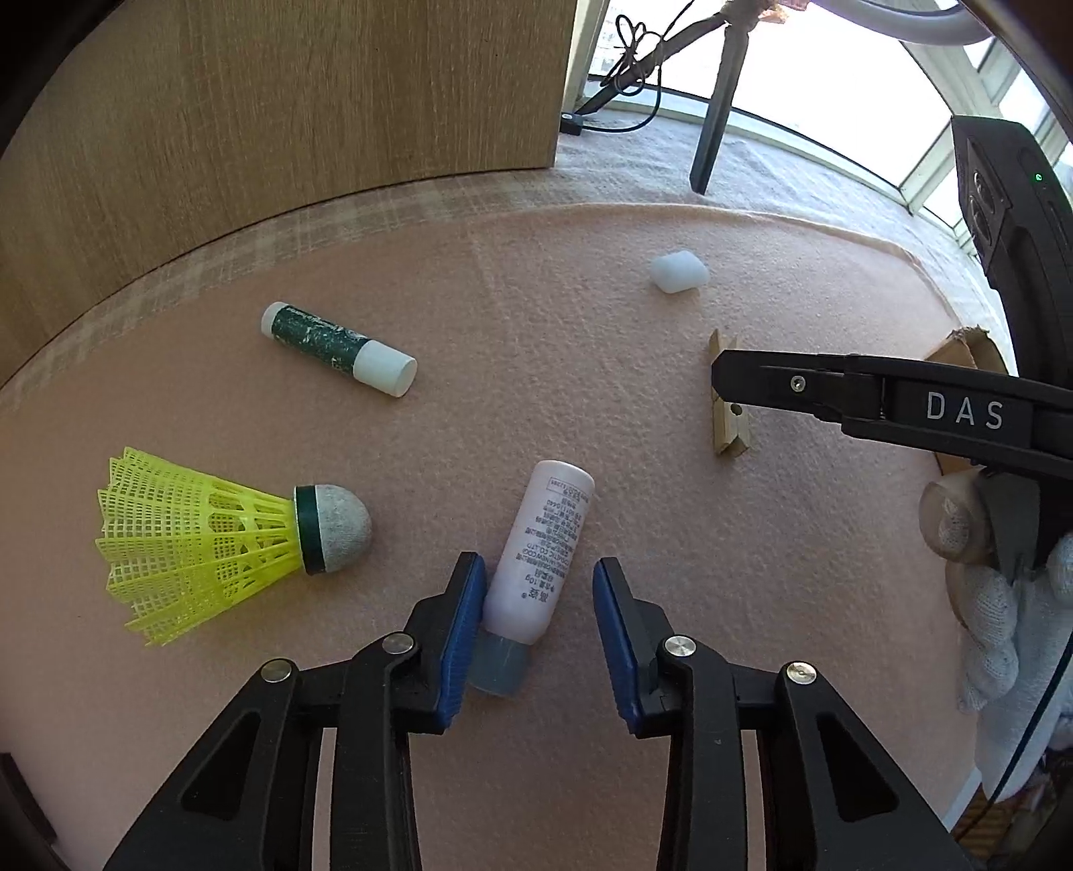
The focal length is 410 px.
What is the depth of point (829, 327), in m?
0.21
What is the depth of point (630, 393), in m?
0.16
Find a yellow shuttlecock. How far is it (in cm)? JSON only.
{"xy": [192, 543], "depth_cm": 7.4}
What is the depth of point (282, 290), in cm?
15.4
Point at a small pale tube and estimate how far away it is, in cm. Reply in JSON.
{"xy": [534, 563], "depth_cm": 11.3}
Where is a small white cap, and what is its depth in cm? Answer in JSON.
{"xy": [381, 367], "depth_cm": 13.3}
